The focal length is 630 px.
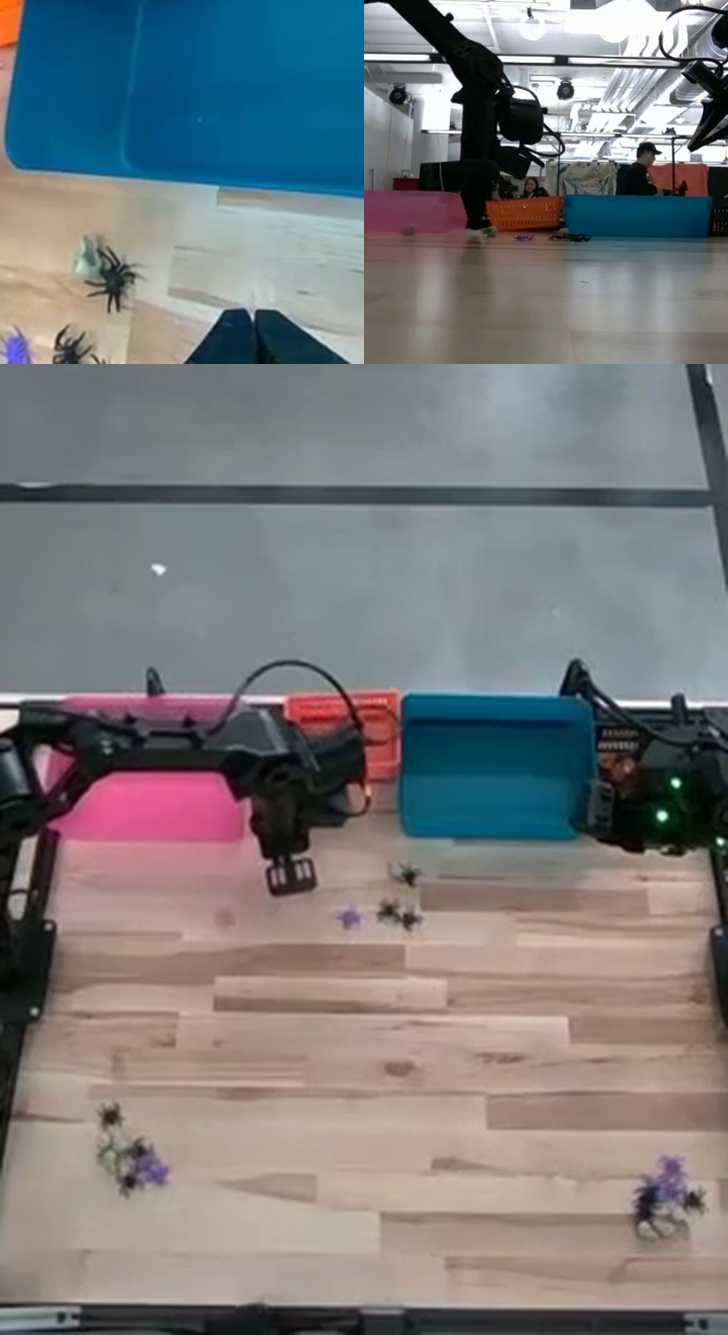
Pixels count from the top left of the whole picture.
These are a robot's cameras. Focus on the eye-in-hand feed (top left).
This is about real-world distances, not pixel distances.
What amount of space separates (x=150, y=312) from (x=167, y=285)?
0.018 meters

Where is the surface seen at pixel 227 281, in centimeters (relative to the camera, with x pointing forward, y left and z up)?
(28.1, -2.1, -4.5)

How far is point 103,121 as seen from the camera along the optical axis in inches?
12.99

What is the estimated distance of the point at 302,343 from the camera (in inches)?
3.45

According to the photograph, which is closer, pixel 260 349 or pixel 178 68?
pixel 260 349

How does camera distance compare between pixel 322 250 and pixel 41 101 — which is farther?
pixel 41 101

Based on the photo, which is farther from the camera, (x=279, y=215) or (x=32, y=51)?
(x=32, y=51)

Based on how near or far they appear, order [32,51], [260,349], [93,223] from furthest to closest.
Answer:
[93,223]
[32,51]
[260,349]

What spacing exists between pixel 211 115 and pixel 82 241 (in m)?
0.105

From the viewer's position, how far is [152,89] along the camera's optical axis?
1.081 ft

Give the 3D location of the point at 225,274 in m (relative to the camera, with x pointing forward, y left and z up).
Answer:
(0.283, -0.020, -0.042)

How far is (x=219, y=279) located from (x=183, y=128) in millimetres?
77

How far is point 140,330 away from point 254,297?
71 mm

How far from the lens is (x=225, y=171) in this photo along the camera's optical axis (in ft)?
0.955

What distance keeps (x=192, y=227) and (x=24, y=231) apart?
13.3 cm

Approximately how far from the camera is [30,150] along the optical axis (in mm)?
296

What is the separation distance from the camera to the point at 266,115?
0.281m

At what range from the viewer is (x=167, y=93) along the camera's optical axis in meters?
0.322

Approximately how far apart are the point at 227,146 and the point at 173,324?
0.291 feet

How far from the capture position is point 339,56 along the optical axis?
0.262 meters

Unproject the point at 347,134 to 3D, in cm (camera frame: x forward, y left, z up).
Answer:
(25.4, -6.7, 1.9)

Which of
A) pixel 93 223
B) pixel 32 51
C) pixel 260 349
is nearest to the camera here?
pixel 260 349

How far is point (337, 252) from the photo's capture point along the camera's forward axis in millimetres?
249
